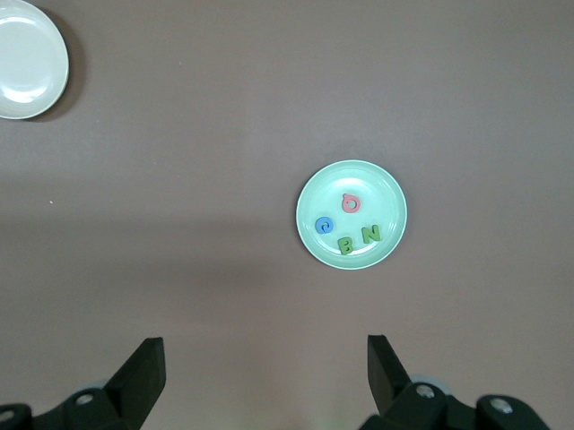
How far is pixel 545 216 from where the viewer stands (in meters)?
0.639

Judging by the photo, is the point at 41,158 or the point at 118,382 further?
the point at 41,158

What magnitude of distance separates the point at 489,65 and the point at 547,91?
11.5 centimetres

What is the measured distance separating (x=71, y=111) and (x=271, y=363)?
0.602 metres

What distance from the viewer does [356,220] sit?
641 millimetres

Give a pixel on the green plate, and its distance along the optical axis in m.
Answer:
(372, 192), 0.634 m

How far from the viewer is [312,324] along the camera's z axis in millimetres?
668

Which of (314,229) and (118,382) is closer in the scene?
(118,382)

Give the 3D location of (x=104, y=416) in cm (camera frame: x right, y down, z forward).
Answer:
(-5.1, 5.5, 9.5)

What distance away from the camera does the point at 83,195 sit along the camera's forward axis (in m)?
0.642

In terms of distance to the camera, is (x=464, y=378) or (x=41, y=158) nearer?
(x=41, y=158)

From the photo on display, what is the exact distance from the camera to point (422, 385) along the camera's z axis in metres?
0.106

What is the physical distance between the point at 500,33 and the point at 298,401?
779 mm

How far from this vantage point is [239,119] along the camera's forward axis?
2.046 ft

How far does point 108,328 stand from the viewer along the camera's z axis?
67.2 cm

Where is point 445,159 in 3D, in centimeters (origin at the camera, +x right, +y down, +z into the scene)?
(28.4, -10.3, 62.9)

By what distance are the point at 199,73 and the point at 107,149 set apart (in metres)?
0.218

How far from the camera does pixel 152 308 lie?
667 mm
